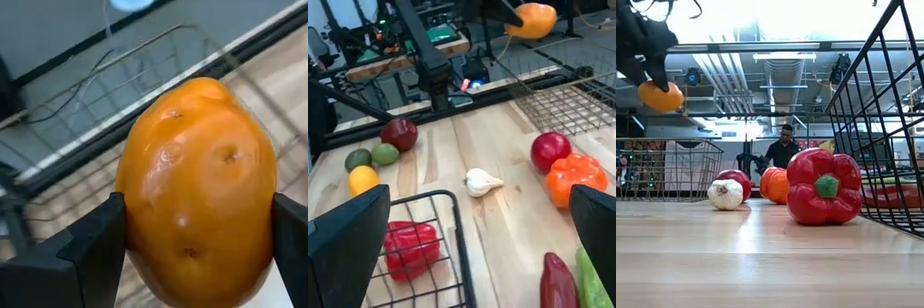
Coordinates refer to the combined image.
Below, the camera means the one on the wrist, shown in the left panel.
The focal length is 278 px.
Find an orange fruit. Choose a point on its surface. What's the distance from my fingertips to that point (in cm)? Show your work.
Where the fingertips would meet: pixel (198, 205), depth ≈ 11.0 cm
Orange fruit: pixel (196, 183), depth ≈ 8.6 cm
Ahead = object depth - fingertip depth = 8.6 - 11.0 = -2.4 cm
Right of the fingertips ≈ -0.3 cm
Down from the fingertips ≈ -1.1 cm
Distance = √(ahead² + right² + down²) = √((-2.4)² + (-0.3)² + (-1.1)²) = 2.7 cm
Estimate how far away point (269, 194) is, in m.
0.094
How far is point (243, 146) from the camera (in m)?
0.091
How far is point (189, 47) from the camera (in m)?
1.424
